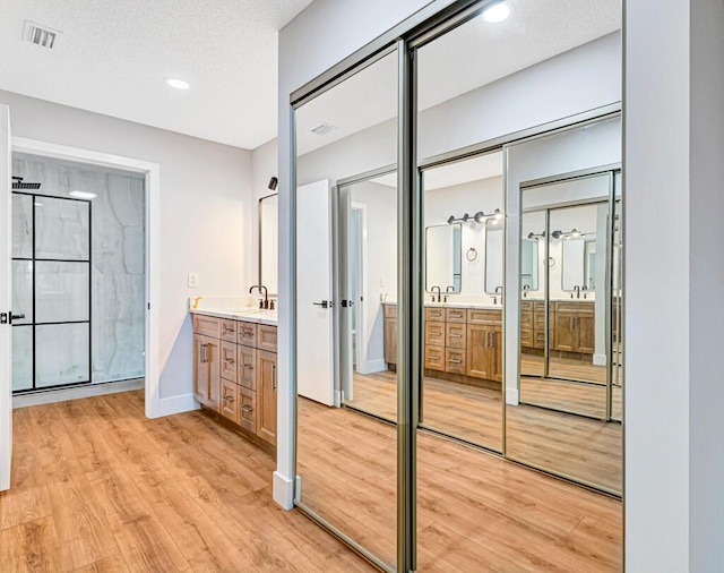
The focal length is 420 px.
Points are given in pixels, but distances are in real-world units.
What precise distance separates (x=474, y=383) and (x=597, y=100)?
133 cm

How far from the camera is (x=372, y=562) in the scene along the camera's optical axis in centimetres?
167

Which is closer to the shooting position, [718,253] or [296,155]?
[718,253]

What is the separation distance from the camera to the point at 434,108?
1.72 meters

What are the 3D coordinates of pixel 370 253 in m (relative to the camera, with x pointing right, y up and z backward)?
(0.04, 0.15, -1.88)

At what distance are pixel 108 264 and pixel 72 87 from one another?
2.25 meters

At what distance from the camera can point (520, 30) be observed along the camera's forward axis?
5.09 ft

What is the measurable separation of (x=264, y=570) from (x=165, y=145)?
3.29 meters

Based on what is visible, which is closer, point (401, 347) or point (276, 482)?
point (401, 347)

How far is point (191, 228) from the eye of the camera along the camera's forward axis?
3760mm

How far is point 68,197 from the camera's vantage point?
431 cm

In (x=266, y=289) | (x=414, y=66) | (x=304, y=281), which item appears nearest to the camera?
(x=414, y=66)

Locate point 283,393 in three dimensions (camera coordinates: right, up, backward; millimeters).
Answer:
(-402, -547, -2158)

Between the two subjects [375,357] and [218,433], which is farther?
[218,433]

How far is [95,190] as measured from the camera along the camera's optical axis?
176 inches

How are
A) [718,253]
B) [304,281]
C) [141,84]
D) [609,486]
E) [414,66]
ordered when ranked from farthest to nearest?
[141,84], [304,281], [414,66], [609,486], [718,253]

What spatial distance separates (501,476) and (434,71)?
1.78 meters

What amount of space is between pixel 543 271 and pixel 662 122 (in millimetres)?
1027

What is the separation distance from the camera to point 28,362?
4105 millimetres

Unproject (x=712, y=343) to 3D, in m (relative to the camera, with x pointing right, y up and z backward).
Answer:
(0.74, -0.12, -0.90)

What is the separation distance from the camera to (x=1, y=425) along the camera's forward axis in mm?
2262

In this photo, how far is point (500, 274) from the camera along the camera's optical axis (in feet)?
6.60

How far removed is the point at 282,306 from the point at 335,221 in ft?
1.69
